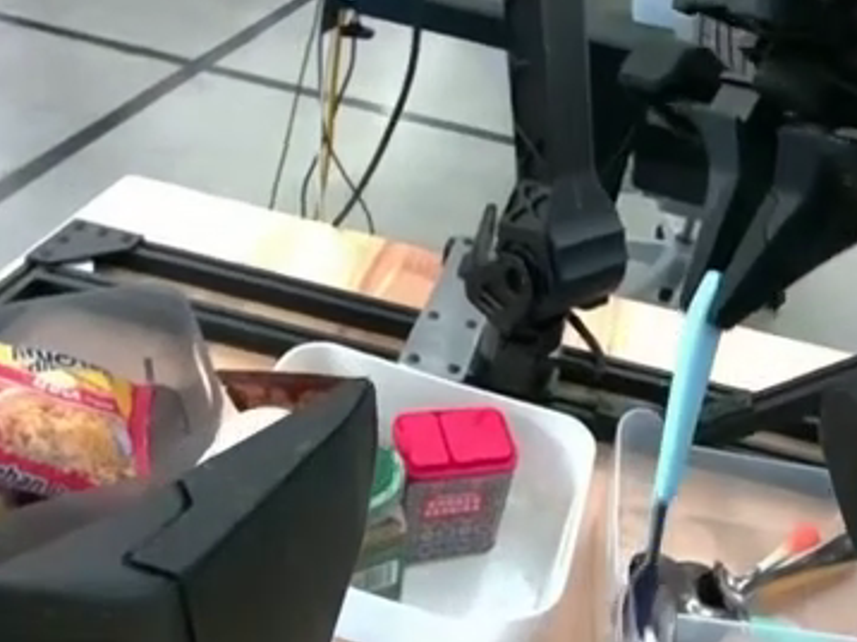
> Which way should the end effector shift to line up with the light blue handle seen at (697, 336), left or right?
right
> How far is the light blue handle seen at (697, 336) from where the picture was taken?
Approximately 11.4 inches.
